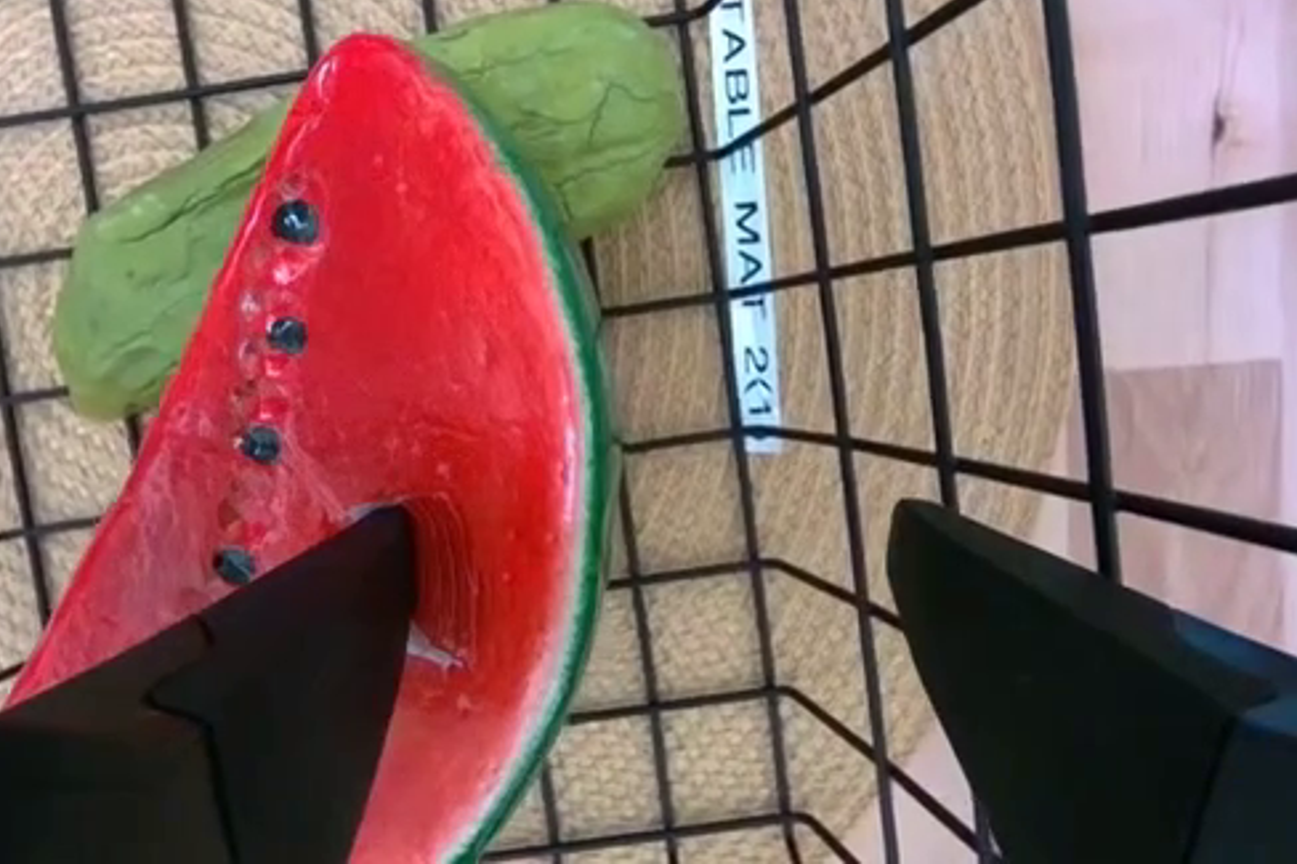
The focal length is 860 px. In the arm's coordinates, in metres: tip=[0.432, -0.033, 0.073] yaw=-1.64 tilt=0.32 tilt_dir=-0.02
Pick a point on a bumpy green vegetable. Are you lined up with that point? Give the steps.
Bumpy green vegetable: at (567, 67)
Where the gripper would land: (626, 476)
Gap right in the image ≈ -0.012 m
Gap up in the image ≈ 0.070 m
Image right, in the arm's axes = (cos(yaw), sin(yaw)) = (cos(-1.64), sin(-1.64)) = (-0.069, -0.998)
Image up, in the arm's axes = (-sin(yaw), cos(yaw)) = (0.998, -0.069)
Move = gap right × image right + gap up × image up = -0.012 × (-0.069, -0.998) + 0.070 × (0.998, -0.069) = (0.071, 0.007) m
New position = tip + move = (0.432, -0.033) + (0.071, 0.007) = (0.503, -0.026) m
Length of the move = √(0.071² + 0.007²) = 0.071 m
Lined up (within 0.02 m)? 0.071 ≥ 0.02, so no
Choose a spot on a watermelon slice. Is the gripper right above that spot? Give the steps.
Watermelon slice: at (384, 384)
Where the gripper would land: (626, 476)
Gap right in the image ≈ -0.034 m
Gap up in the image ≈ 0.021 m
Image right, in the arm's axes = (cos(yaw), sin(yaw)) = (cos(-1.64), sin(-1.64)) = (-0.069, -0.998)
Image up, in the arm's axes = (-sin(yaw), cos(yaw)) = (0.998, -0.069)
Move = gap right × image right + gap up × image up = -0.034 × (-0.069, -0.998) + 0.021 × (0.998, -0.069) = (0.023, 0.032) m
New position = tip + move = (0.432, -0.033) + (0.023, 0.032) = (0.455, -0.001) m
Length of the move = √(0.023² + 0.032²) = 0.039 m
Lined up (within 0.02 m)? 0.039 ≥ 0.02, so no
